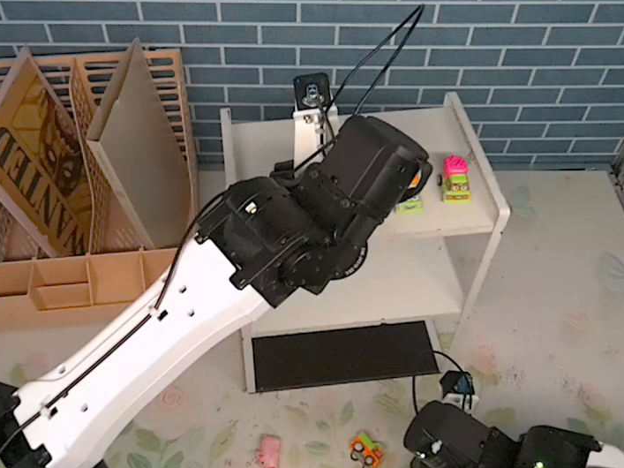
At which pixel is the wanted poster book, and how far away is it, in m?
(27, 143), 0.945 m
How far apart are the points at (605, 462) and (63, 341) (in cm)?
76.5
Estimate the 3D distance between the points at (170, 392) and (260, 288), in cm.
55.9
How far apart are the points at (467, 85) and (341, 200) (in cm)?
74.0
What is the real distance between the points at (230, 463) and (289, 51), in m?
0.644
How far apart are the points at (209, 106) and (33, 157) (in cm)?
32.8
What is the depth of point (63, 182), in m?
1.034
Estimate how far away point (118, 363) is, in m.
0.435
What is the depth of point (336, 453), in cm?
89.0
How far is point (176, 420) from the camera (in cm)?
92.8
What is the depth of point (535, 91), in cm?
114.1
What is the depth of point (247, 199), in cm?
46.0
